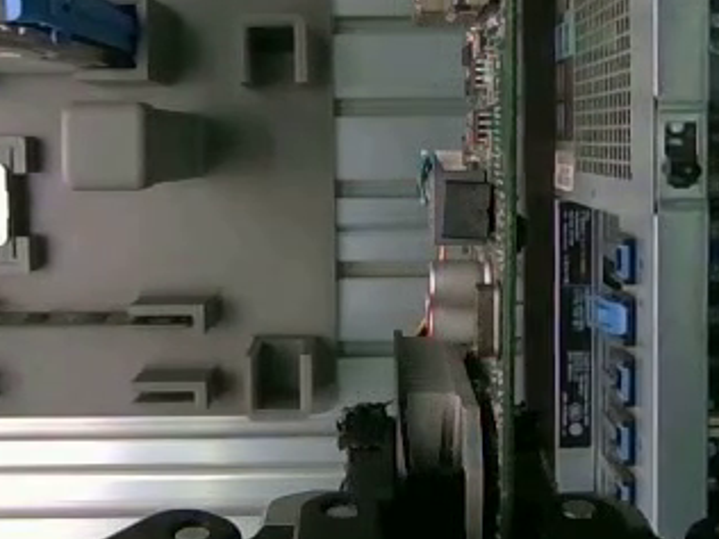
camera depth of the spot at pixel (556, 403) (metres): 0.435
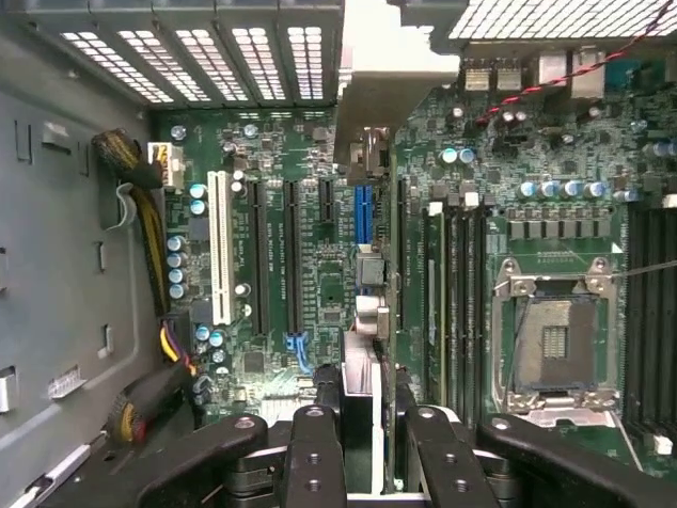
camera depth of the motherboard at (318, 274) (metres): 0.248
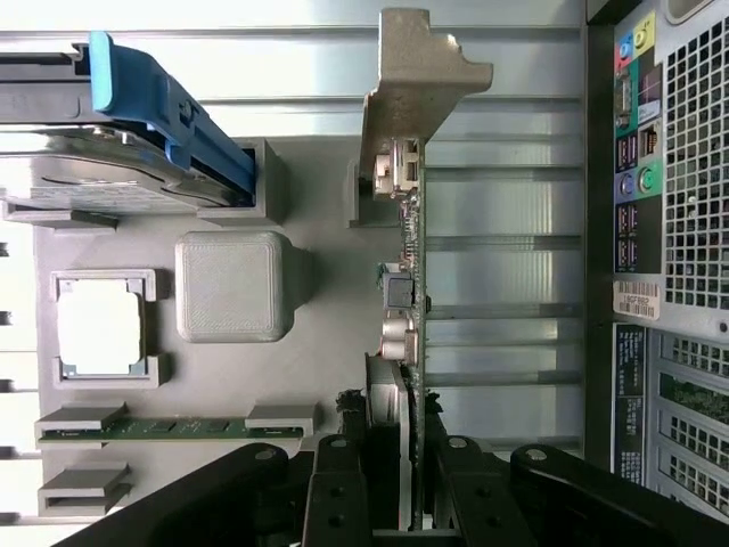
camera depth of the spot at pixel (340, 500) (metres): 0.082
